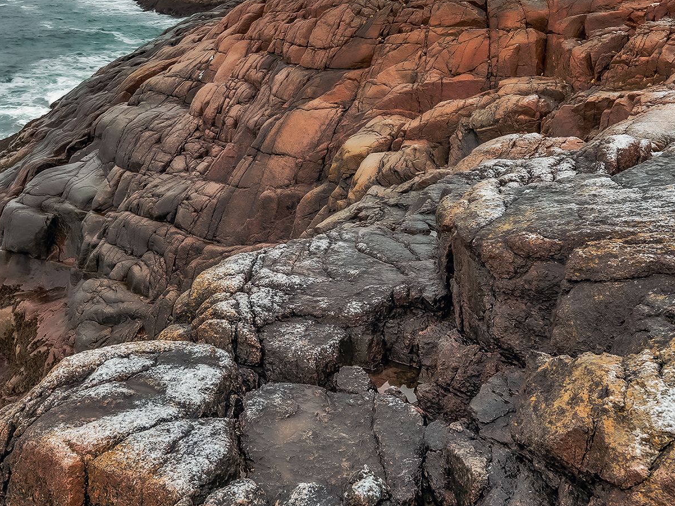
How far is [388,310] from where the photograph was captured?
11.6 m

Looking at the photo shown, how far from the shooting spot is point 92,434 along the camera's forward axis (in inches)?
340

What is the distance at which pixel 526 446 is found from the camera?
7.90 meters

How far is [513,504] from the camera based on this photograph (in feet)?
25.7

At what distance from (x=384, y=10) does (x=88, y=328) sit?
525 inches

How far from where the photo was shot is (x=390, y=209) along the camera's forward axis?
1510 cm

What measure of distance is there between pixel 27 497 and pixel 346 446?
3956 mm

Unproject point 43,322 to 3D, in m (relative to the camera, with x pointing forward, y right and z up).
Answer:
(20.48, -8.69, -2.00)

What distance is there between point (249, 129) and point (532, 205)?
12.3 metres

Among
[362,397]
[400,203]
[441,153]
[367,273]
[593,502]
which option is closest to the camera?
[593,502]

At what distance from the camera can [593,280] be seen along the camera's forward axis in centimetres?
921

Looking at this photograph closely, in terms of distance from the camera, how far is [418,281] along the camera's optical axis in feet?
39.4

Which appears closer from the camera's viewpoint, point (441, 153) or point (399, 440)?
point (399, 440)

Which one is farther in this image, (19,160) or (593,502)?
(19,160)

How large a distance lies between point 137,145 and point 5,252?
18.1 ft

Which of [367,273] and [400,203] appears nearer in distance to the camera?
[367,273]

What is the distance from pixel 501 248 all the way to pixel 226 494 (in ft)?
15.9

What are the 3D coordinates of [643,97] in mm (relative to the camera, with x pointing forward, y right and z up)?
(16247, 6657, 3506)

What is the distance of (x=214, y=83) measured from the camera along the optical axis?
2350 centimetres

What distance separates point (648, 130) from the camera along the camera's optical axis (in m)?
13.6

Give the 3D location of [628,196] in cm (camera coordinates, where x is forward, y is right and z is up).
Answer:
(1056, 406, 85)

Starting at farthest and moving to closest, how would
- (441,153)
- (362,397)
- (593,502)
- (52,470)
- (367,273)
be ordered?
(441,153) > (367,273) > (362,397) > (52,470) > (593,502)

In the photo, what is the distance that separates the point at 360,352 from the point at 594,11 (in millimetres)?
15377
